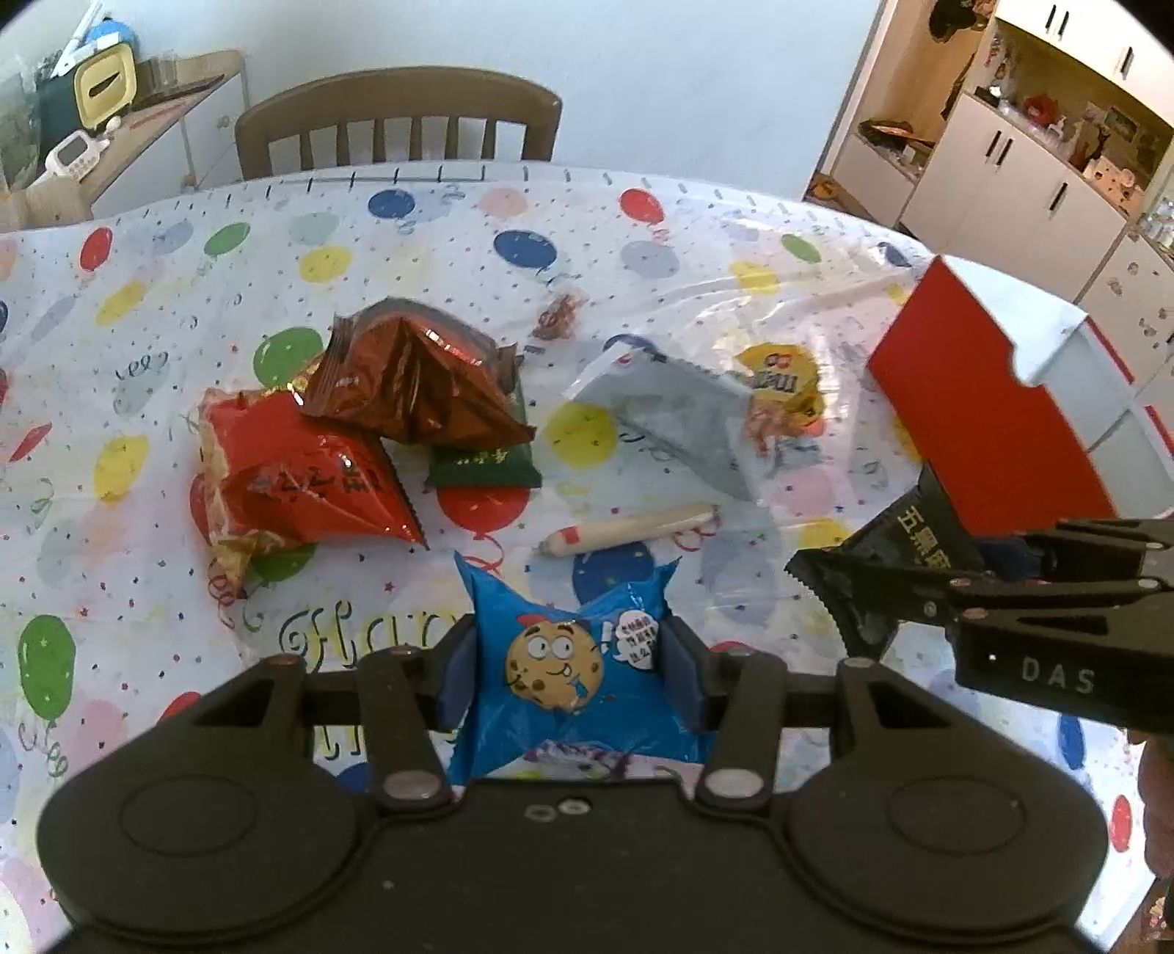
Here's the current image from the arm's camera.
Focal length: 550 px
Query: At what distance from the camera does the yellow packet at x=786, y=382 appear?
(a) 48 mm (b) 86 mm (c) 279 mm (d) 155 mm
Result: c
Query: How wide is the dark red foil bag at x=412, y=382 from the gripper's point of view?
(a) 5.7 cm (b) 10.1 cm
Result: a
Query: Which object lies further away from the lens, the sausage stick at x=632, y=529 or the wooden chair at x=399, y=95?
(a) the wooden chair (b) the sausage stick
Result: a
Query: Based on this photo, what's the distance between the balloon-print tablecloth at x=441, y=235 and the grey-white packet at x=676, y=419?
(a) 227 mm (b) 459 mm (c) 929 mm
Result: a
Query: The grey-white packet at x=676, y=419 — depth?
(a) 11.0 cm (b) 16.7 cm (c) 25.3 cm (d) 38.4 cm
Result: c
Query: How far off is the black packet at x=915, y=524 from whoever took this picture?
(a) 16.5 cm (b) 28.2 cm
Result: a
